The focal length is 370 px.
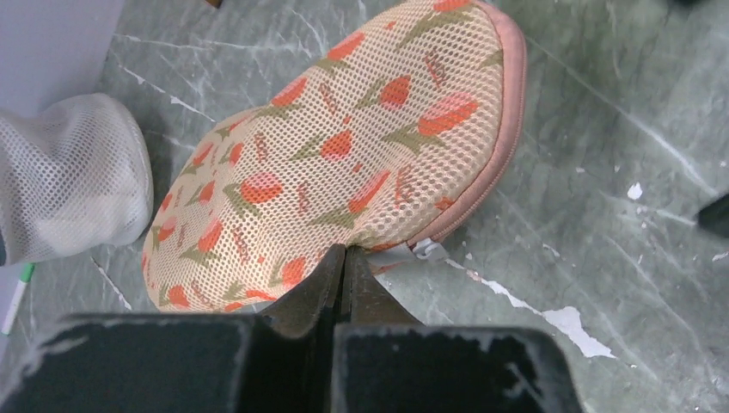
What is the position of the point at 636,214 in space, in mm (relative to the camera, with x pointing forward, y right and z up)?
(197, 146, -3)

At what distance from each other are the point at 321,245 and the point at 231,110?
234 mm

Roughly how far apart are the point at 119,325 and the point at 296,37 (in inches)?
12.95

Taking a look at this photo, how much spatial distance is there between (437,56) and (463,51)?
0.013 meters

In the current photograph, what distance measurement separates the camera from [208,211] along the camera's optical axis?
228 mm

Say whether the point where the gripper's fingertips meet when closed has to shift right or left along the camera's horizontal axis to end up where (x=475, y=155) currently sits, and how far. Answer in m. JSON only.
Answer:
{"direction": "right", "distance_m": 0.047}

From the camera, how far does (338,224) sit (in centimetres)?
17.0

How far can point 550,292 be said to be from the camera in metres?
0.213

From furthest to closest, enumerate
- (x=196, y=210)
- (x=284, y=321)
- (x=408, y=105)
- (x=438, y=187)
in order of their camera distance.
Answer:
(x=196, y=210)
(x=408, y=105)
(x=438, y=187)
(x=284, y=321)

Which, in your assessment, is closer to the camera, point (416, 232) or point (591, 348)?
point (416, 232)

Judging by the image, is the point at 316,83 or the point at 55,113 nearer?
the point at 316,83

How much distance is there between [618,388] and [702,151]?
13.0 cm

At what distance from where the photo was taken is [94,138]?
0.326 metres

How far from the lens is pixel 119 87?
44.6 cm

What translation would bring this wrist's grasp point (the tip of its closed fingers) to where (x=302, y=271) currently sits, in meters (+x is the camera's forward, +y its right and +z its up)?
(0.026, -0.023, -0.012)

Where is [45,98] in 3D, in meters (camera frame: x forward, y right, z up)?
(0.445, -0.386, 0.134)

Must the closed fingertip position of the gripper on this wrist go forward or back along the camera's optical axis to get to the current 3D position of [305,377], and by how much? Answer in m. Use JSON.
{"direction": "back", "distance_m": 0.096}

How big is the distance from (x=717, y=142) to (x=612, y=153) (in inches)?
1.72

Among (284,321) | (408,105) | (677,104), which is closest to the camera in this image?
(284,321)

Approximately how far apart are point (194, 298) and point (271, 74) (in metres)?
0.207

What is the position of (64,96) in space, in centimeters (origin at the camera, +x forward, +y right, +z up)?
(45.8, -37.4, 14.0)

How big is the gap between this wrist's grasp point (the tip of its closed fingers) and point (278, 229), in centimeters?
5.9

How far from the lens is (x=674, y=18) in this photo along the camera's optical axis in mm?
196

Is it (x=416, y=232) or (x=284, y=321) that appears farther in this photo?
(x=416, y=232)

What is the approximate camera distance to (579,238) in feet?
0.684

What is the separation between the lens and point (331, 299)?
0.299 feet

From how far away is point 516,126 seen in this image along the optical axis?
0.454 ft
